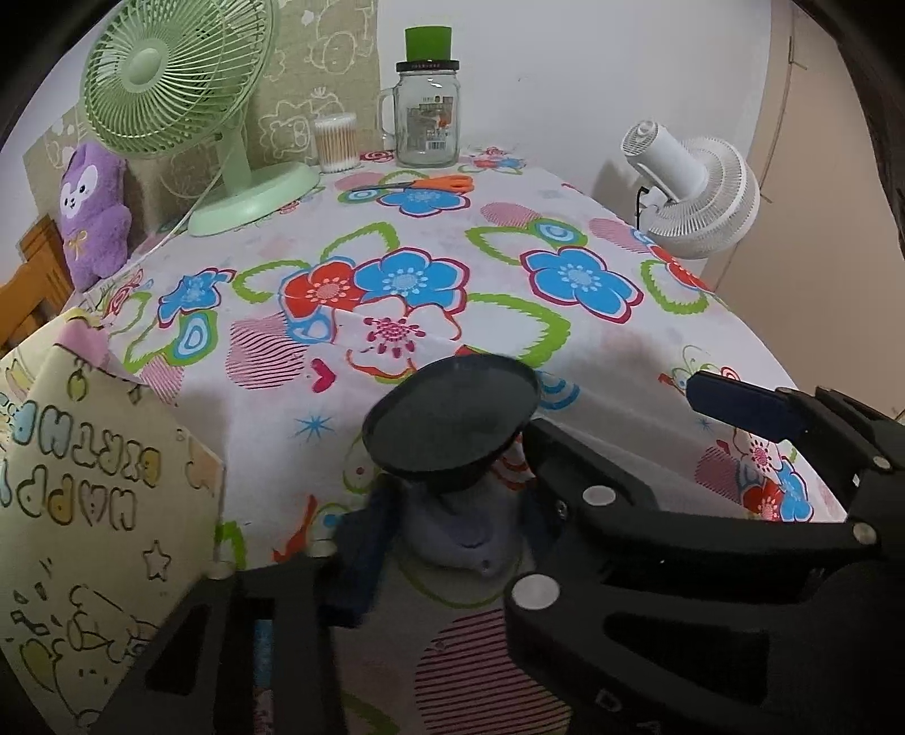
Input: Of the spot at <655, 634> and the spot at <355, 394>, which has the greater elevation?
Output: the spot at <655, 634>
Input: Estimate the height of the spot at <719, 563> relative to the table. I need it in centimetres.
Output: 7 cm
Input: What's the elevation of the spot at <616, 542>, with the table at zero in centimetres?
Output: 6 cm
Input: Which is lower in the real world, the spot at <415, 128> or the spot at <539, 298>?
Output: the spot at <539, 298>
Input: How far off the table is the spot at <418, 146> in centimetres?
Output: 3 cm
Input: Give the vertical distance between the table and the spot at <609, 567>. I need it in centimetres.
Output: 6 cm
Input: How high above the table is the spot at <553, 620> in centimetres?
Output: 7 cm
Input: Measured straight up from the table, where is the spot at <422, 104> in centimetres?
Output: 8 cm
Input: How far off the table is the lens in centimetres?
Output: 12 cm
